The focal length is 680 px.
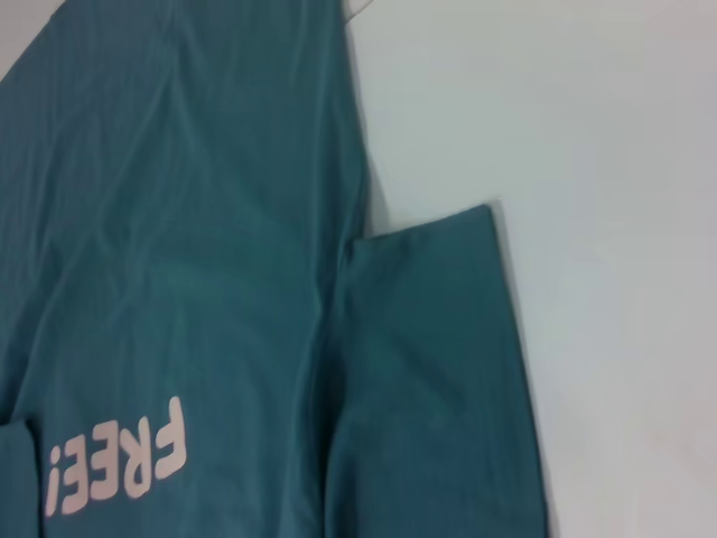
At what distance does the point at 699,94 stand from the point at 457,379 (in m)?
0.16

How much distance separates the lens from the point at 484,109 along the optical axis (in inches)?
13.30

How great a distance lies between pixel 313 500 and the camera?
13.06 inches

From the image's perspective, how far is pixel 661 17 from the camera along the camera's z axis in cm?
28.8

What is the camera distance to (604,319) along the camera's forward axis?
27.7 cm

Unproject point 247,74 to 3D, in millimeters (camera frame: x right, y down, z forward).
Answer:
(-81, -136, 469)

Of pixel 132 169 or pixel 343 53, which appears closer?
pixel 343 53

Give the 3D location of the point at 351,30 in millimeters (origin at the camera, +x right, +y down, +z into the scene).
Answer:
(-8, -147, 414)

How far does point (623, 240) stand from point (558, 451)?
0.09m

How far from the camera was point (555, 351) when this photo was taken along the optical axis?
28.8 cm

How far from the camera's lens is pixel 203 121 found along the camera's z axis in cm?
49.2

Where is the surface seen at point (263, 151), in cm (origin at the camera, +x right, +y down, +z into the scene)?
(-6.5, -7.8, 43.9)

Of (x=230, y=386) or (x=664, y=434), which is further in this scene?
(x=230, y=386)

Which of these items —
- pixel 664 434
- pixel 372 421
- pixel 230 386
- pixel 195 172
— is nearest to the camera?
pixel 664 434

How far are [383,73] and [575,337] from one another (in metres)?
0.19

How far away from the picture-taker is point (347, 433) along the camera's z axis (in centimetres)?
33.7

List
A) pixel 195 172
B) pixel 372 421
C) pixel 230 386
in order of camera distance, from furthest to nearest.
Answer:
pixel 195 172, pixel 230 386, pixel 372 421

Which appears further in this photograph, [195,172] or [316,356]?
[195,172]

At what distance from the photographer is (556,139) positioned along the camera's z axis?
309 millimetres

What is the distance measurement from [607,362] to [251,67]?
31.6 centimetres

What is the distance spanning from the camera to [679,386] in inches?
10.01

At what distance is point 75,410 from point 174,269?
0.15m

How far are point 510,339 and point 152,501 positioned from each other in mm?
268
